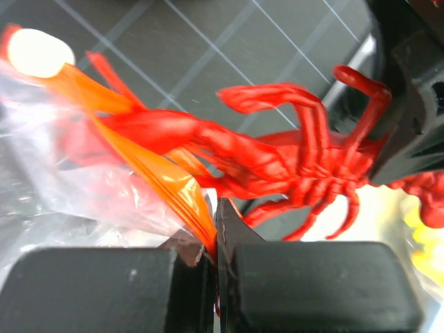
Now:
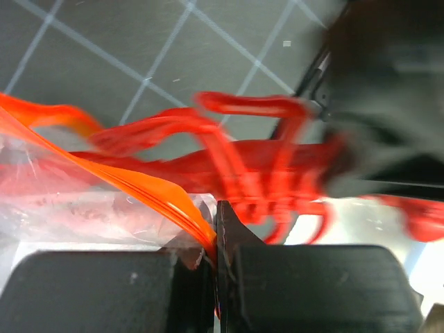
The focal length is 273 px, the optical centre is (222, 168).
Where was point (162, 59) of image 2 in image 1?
[187, 84]
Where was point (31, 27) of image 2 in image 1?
[93, 48]
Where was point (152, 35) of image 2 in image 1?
[182, 66]
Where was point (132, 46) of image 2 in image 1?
[165, 72]
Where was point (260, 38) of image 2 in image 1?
[271, 81]
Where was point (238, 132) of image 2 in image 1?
hidden
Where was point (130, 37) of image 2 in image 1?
[164, 64]
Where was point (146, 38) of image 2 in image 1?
[177, 67]
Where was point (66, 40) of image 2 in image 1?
[115, 60]
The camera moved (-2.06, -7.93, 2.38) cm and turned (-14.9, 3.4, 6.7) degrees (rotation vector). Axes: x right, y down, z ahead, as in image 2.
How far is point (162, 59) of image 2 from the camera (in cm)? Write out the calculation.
Same point in image 1: (187, 84)
Lens distortion: small
With the camera's turn undone = (187, 84) rotated by (14.9, -3.4, -6.7) degrees = (149, 3)
Shift in y = 3 − 59 = -56 px
Pixels from centre = 3 − 168 = -165 px
Depth = (focal length × move down − pixels from centre × move ahead) / shift = (273 × (-7.93) − (-165) × 2.38) / (-56) = (-2164.89 − (-392.7)) / (-56) = -1772.19 / (-56) = 31.6 cm
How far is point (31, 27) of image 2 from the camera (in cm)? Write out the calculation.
Same point in image 1: (93, 48)
Lens distortion: small
With the camera's turn undone = (93, 48) rotated by (14.9, -3.4, -6.7) degrees = (28, -35)
Shift in y = -35 − 27 = -62 px
Pixels from centre = -35 − 168 = -203 px
Depth = (focal length × move down − pixels from centre × move ahead) / shift = (273 × (-7.93) − (-203) × 2.38) / (-62) = (-2164.89 − (-483.14)) / (-62) = -1681.75 / (-62) = 27.1 cm
